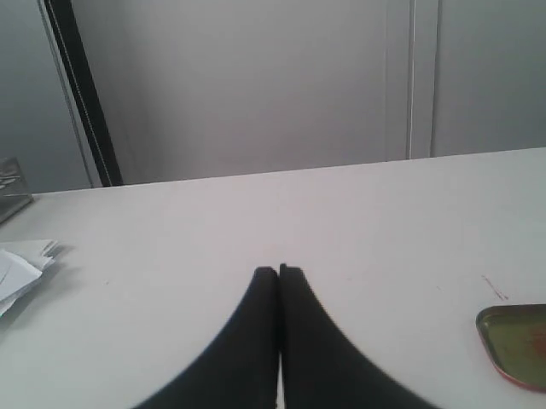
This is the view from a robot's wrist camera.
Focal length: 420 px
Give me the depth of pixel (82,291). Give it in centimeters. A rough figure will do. 49
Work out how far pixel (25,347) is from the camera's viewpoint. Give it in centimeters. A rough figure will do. 41
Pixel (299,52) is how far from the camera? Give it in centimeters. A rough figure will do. 92
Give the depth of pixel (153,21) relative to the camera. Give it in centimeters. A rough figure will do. 92
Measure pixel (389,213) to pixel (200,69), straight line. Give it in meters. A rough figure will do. 0.58
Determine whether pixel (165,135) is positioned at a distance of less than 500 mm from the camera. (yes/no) No
